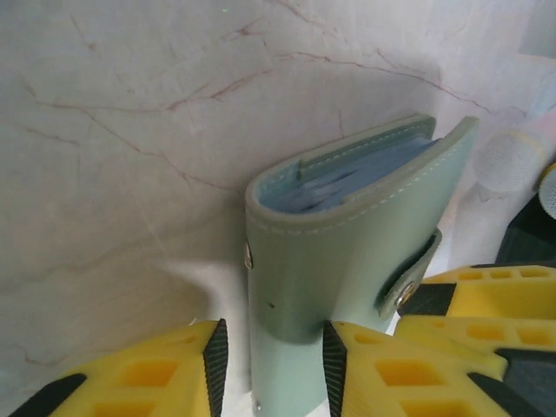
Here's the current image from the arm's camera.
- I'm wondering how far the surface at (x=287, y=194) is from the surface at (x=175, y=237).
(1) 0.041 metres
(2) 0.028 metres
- 2
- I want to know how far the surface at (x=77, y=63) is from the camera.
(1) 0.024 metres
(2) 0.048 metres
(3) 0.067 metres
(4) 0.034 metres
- 2
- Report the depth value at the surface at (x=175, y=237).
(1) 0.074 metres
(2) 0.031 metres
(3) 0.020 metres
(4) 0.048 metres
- 1
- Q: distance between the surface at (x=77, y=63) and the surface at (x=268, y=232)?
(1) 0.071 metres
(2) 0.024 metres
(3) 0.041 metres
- 3
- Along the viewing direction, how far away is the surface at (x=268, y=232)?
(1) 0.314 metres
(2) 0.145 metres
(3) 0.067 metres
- 3
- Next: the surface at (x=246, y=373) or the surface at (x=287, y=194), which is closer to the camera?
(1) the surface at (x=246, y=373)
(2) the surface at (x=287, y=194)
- 2
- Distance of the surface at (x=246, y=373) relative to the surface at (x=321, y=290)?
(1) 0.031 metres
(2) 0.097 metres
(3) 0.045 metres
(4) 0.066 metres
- 4
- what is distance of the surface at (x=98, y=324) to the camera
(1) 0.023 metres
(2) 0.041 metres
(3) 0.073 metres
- 3
